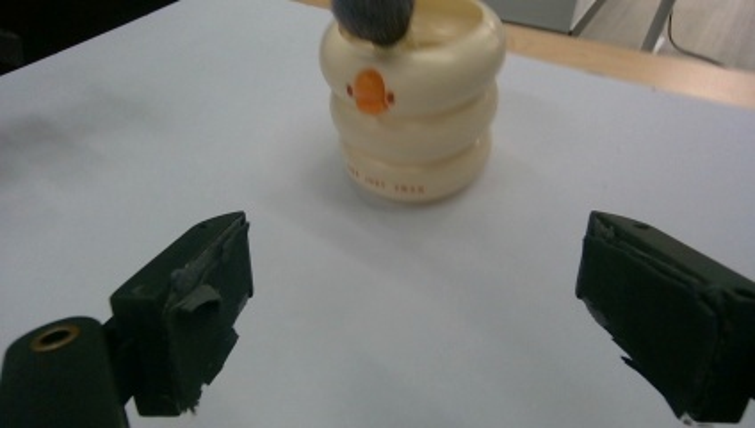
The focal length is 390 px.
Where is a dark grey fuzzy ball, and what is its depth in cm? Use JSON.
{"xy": [376, 20], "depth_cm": 15.9}
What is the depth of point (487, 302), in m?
0.204
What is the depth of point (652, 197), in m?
0.235
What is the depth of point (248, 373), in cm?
19.3
